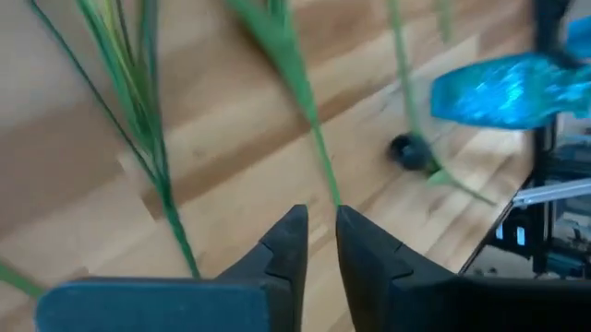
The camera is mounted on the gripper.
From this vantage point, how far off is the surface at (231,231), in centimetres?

21 cm from the camera.

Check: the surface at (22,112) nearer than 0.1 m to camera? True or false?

False.

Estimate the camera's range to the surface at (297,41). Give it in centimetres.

Around 22 cm.

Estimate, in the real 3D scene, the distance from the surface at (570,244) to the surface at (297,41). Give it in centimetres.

Estimated: 82 cm.

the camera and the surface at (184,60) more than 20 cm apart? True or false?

False.

